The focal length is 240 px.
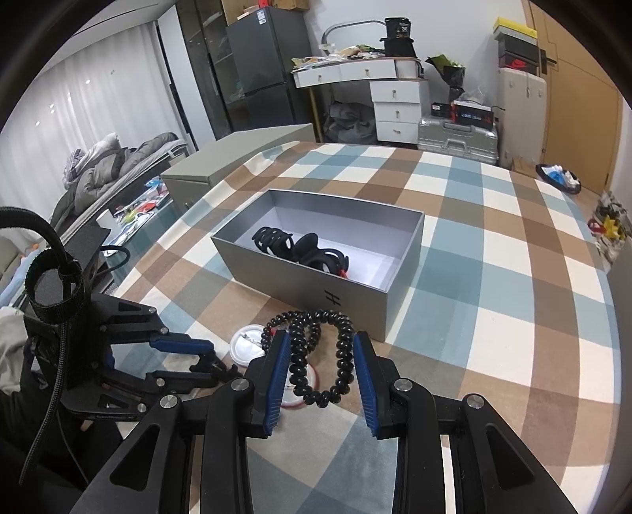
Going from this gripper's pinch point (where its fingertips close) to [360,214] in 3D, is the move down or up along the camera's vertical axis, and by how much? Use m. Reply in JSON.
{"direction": "up", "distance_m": 0.096}

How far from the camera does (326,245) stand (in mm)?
280

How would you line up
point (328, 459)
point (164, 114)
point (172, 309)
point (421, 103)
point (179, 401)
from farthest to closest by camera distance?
point (164, 114) → point (421, 103) → point (172, 309) → point (328, 459) → point (179, 401)

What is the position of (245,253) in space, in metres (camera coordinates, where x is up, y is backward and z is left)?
(0.019, -0.207, 0.069)

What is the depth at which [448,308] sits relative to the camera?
197 millimetres

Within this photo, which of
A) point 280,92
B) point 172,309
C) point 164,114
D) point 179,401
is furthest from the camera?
point 164,114

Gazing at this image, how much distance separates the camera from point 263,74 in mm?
1482

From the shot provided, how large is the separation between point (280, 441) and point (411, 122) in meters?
1.752

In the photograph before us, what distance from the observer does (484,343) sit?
16.6 cm

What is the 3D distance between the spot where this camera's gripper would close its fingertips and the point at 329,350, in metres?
0.068

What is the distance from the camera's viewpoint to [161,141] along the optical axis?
4.772 feet

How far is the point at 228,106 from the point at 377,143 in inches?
65.48

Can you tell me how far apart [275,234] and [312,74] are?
1.846 metres

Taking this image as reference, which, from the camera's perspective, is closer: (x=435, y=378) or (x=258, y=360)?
(x=258, y=360)

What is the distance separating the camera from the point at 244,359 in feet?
0.645

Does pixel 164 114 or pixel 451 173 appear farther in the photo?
pixel 164 114

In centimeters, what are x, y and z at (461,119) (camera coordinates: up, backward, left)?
(83.8, -96.2, -74.9)

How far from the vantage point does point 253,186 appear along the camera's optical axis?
17.92 inches

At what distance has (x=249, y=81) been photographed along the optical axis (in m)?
1.575

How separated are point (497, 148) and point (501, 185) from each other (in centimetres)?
104.1

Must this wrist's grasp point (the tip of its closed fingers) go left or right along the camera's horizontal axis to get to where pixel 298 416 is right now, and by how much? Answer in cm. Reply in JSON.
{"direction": "left", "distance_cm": 1.9}

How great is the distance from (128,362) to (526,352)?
0.414 meters

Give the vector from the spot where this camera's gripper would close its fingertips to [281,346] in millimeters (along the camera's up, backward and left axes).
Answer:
(5, 26, 19)

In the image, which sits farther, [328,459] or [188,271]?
[188,271]

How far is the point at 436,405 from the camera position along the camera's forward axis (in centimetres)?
6.9

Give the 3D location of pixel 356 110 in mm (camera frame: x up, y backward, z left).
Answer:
(1359, -1671, -273)

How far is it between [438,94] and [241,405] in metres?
2.126
